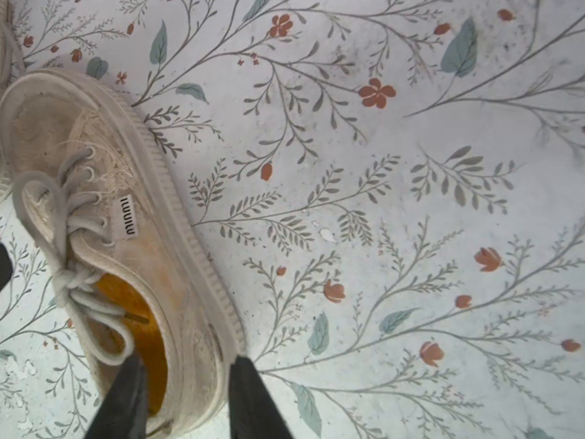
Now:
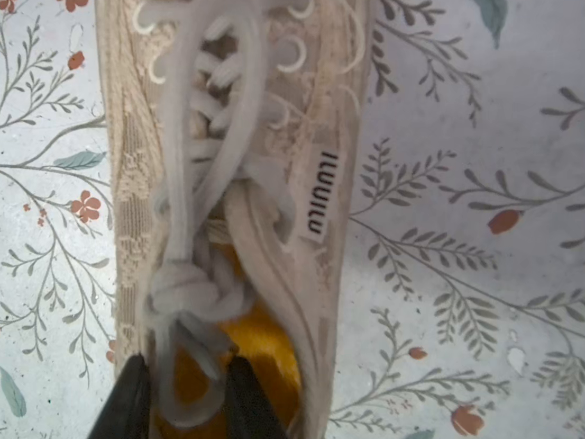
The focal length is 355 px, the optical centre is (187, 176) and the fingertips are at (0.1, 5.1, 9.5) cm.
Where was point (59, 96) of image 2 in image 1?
[37, 266]
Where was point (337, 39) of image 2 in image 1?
[109, 155]
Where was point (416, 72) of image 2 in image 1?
[184, 137]
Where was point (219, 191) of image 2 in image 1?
[62, 242]
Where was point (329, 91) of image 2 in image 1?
[113, 176]
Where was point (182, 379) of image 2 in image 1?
[102, 339]
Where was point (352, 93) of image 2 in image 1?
[124, 170]
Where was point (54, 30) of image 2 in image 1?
[22, 234]
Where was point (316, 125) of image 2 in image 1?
[113, 192]
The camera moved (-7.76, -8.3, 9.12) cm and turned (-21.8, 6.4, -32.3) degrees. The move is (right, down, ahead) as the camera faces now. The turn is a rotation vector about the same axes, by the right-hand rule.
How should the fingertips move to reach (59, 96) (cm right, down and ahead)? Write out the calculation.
Same point in image 1: (37, 266)
Lens distortion: small, but non-square pixels can throw off triangulation
Depth ~ 17.6 cm
Right of the camera ~ -6.3 cm
Down from the camera ~ -3.7 cm
From the fingertips = (right, down, depth) - fingertips = (-6.3, -3.7, 17.6) - (0.1, 5.1, 9.5) = (-6.4, -8.8, 8.1) cm
Would closing now pinch that exact spot? no
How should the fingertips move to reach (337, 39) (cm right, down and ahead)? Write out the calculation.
Same point in image 1: (109, 155)
Lens distortion: small
With the camera's turn undone = (109, 155) rotated by (21.8, -6.4, 32.3) degrees = (124, -46)
Parallax in x = 124 - 337 = -213 px
Pixels from centre = 124 - 187 = -63 px
Depth = (focal length * move right - pixels from centre * move ahead) / parallax = (355 * (-7.76) - (-63) * 9.12) / (-213) = (-2754.8 - (-574.56)) / (-213) = -2180.24 / (-213) = 10.2 cm
Right of the camera ~ 4.3 cm
Down from the camera ~ -3.7 cm
From the fingertips = (right, down, depth) - fingertips = (4.3, -3.7, 10.2) - (0.1, 5.1, 9.5) = (4.2, -8.8, 0.7) cm
Would closing now pinch that exact spot? no
